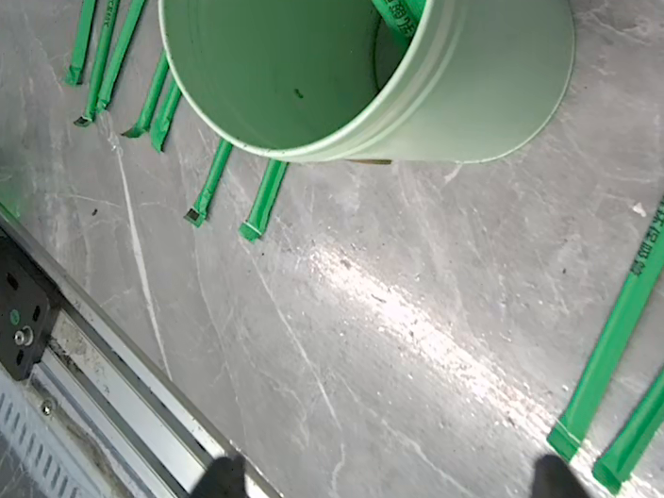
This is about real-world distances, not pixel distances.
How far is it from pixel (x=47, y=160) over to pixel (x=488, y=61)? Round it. About 39 cm
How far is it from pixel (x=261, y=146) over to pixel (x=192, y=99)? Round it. About 3 cm
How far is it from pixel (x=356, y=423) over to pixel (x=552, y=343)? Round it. About 12 cm
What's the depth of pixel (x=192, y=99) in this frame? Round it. About 20 cm
